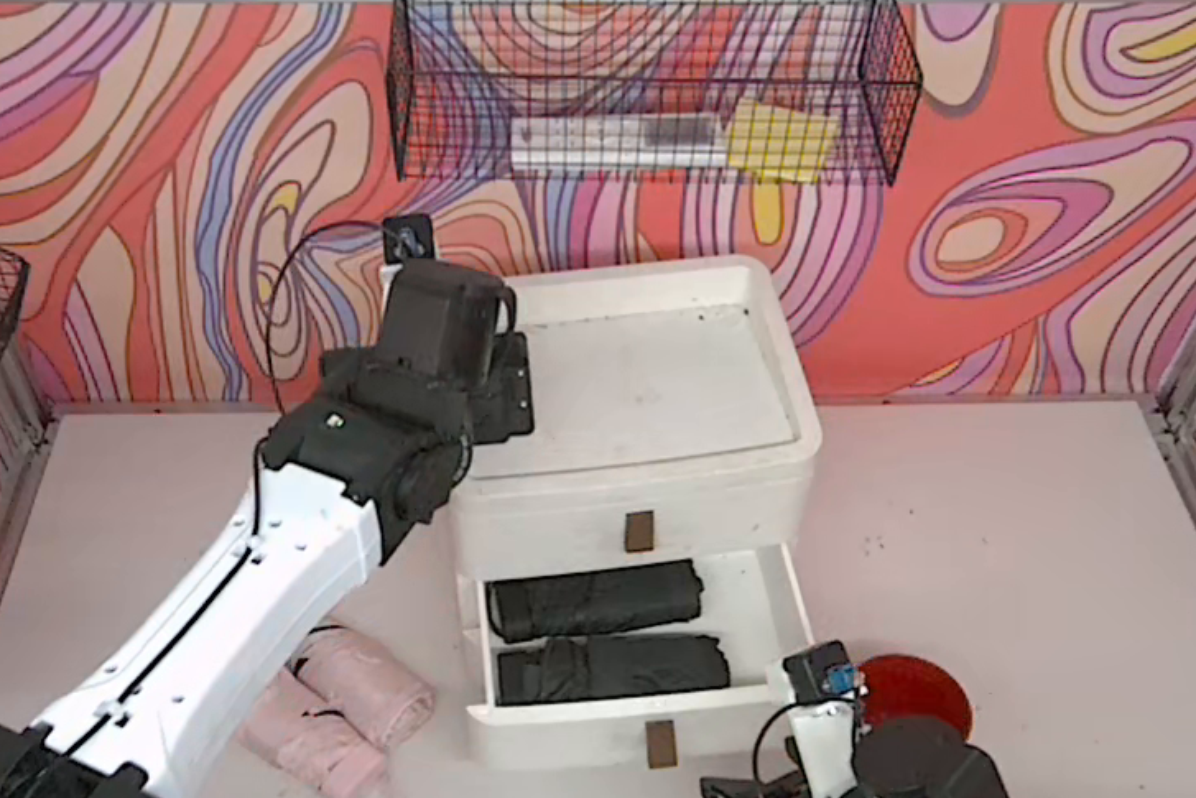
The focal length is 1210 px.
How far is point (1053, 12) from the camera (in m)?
0.97
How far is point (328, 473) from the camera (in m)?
0.59
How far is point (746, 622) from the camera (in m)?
0.96
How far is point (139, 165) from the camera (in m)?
1.06
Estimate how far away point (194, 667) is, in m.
0.51
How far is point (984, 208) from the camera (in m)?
1.10
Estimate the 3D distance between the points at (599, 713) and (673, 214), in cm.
49.9
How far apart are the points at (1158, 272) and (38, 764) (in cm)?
109.2
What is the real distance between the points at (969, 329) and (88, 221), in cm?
85.1
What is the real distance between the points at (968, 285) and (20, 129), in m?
0.87
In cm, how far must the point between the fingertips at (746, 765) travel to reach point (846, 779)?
10.4
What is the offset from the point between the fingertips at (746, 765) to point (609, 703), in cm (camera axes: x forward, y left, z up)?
3.7, 9.0, 3.7
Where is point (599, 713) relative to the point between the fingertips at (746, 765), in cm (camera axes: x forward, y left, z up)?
2.9, 9.8, 3.1
